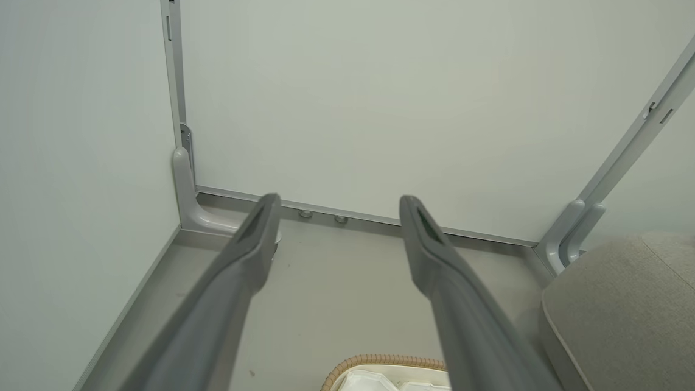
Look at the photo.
How much farther from the viewer is the point at x=378, y=324 than the point at x=101, y=32?
338 mm
dist the point at x=101, y=32 to the point at x=125, y=59?
49 mm
Which is nearer to the camera, would you say: the point at x=654, y=225 or the point at x=125, y=59?
The point at x=125, y=59
Check whether the distance from the camera to the point at x=323, y=326 exceeds 1000 mm.
No
